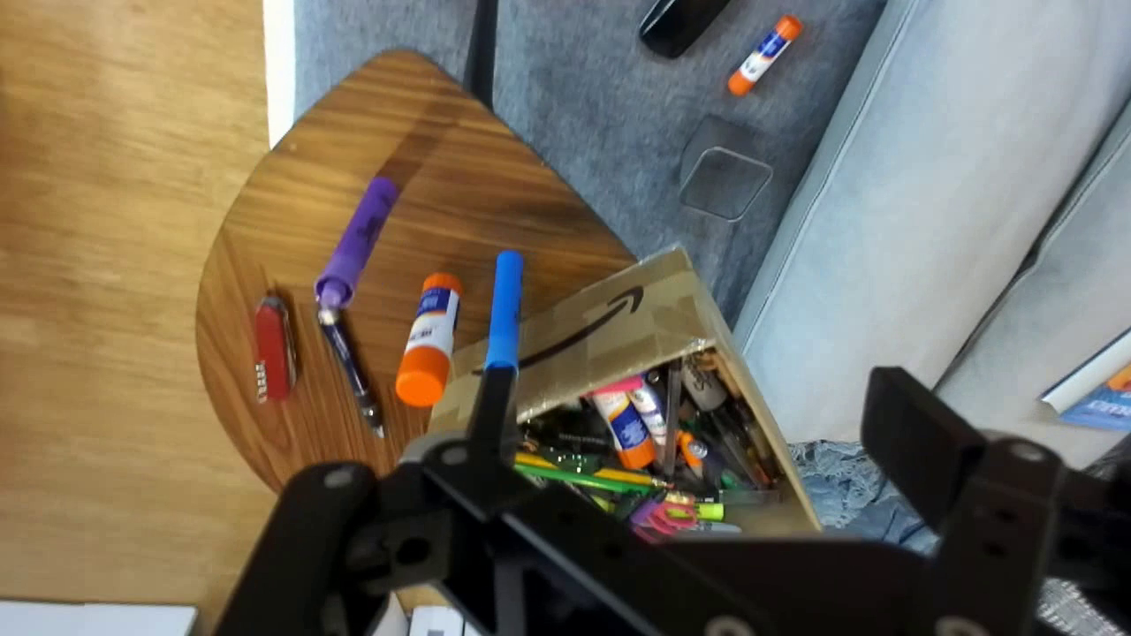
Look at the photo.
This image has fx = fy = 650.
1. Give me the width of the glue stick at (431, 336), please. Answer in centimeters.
Roughly 2.6 cm.
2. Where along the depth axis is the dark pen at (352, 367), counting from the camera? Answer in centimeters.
Roughly 47.2 cm.
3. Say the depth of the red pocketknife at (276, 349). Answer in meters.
Roughly 0.449 m.
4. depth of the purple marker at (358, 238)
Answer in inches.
Roughly 13.4 in.
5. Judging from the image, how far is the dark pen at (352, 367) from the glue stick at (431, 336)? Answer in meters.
Roughly 0.131 m.
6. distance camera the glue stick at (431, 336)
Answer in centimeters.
Roughly 37.1 cm.
